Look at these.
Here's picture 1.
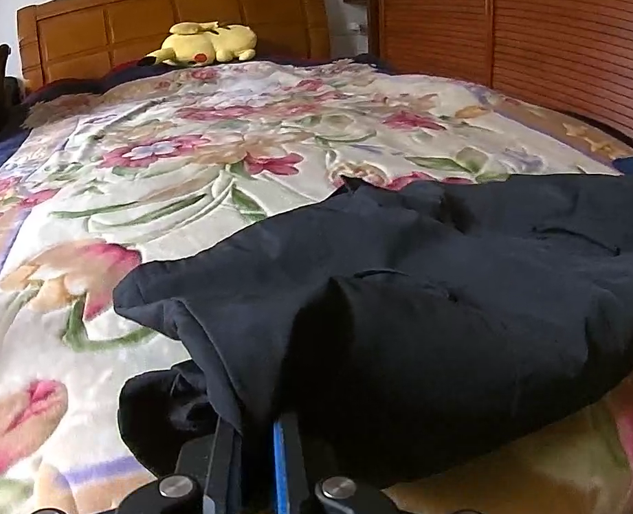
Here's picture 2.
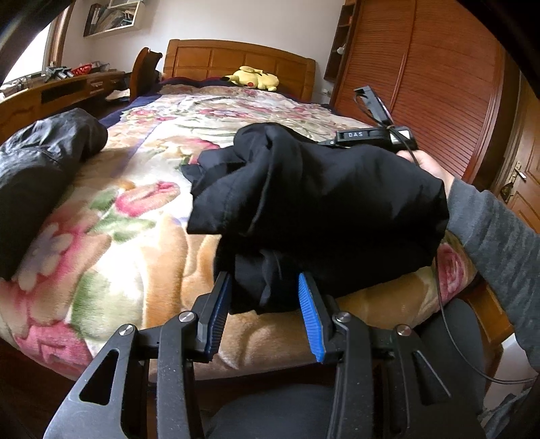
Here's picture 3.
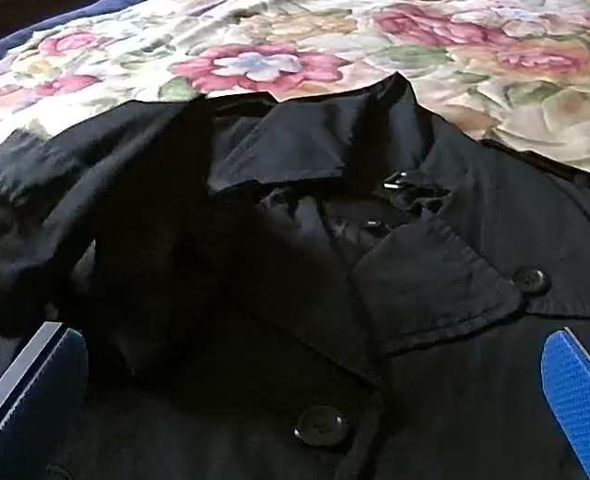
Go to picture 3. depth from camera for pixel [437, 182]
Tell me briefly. 42.0 cm or so.
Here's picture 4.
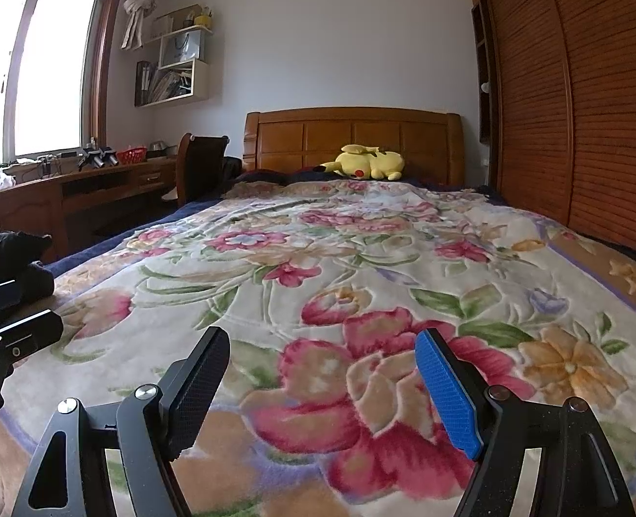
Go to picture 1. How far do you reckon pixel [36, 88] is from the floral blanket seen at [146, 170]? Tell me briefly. Just about 140.0 cm.
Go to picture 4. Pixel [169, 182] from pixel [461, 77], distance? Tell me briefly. My estimate is 199.8 cm.
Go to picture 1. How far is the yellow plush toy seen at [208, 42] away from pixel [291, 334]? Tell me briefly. Just about 174.0 cm.
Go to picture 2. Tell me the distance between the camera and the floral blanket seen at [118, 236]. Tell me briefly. About 15.8 cm.
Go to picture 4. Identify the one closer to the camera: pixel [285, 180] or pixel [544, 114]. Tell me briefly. Pixel [544, 114], by the look of it.
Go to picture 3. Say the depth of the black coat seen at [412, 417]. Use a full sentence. The camera is 25.9 cm from the black coat seen at [412, 417].
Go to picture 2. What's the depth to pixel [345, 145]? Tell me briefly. Around 32.1 cm.
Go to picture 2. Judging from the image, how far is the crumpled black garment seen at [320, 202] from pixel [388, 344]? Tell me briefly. My estimate is 7.3 cm.
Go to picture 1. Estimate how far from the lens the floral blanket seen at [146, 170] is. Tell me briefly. It's about 62.1 cm away.
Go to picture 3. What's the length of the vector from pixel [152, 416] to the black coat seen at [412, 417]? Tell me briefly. It comes to 12.2 cm.
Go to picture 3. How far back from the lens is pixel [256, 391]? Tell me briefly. About 27.2 cm.
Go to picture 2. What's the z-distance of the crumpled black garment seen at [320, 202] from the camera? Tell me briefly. I'd estimate 10.2 cm.
